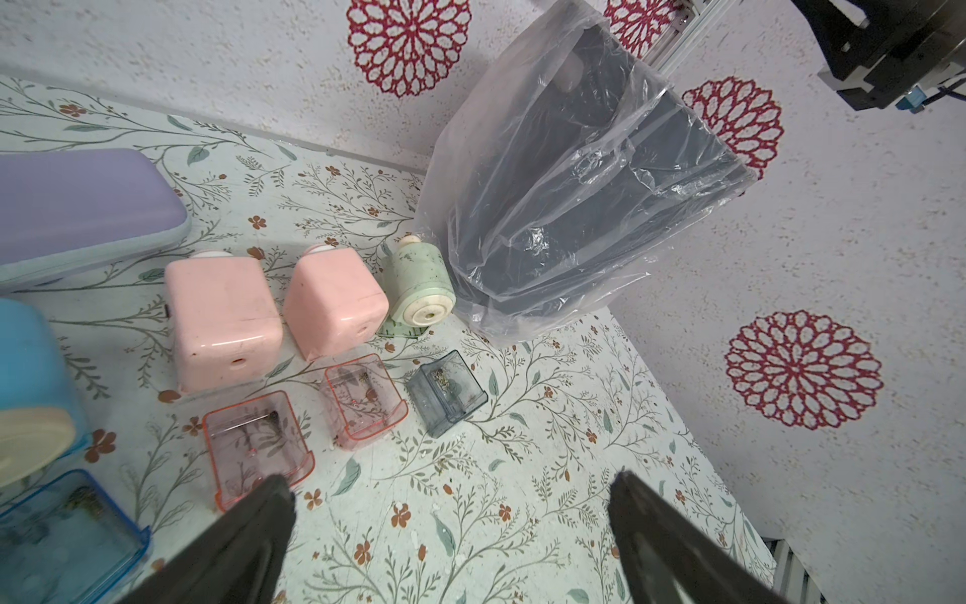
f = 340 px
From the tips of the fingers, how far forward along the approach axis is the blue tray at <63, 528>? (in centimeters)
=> around 4.1 cm
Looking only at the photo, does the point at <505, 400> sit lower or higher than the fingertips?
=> higher
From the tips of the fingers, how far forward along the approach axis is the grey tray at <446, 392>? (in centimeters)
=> around 19.4 cm
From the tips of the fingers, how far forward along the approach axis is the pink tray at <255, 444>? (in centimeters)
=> around 10.4 cm
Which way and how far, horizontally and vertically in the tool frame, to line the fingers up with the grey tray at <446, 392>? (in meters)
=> 0.013 m to the left / 0.139 m down
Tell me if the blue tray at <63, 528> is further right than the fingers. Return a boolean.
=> false
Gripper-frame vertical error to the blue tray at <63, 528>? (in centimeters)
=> 8.8 cm down
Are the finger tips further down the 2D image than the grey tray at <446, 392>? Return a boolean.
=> true
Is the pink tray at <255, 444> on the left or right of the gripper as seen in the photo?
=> left
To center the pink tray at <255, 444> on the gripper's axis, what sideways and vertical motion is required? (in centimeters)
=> 14.1 cm to the left / 10.2 cm down
